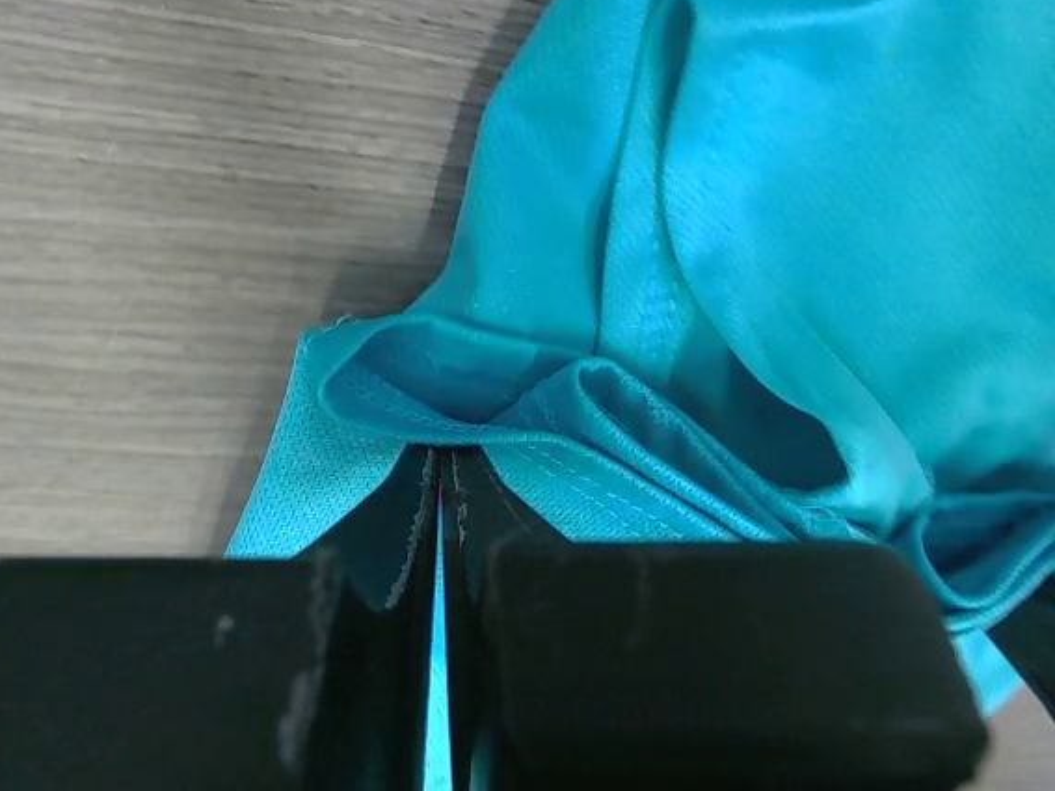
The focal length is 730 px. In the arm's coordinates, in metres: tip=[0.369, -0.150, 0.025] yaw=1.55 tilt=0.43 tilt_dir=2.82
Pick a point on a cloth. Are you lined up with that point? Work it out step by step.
Cloth: at (743, 298)
Where the gripper would land: (438, 409)
Error right in the image ≈ 0.057 m
Error up in the image ≈ 0.029 m
Image right, in the arm's axes = (cos(yaw), sin(yaw)) = (cos(1.55), sin(1.55)) = (0.021, 1.000)
Image up, in the arm's axes = (-sin(yaw), cos(yaw)) = (-1.000, 0.021)
Move = error right × image right + error up × image up = 0.057 × (0.021, 1.000) + 0.029 × (-1.000, 0.021) = (-0.028, 0.058) m
Target = tip + move = (0.369, -0.150) + (-0.028, 0.058) = (0.341, -0.092) m
Distance to move = √((-0.028)² + 0.058²) = 0.064 m
Lined up (within 0.02 m)? 0.064 ≥ 0.02, so no
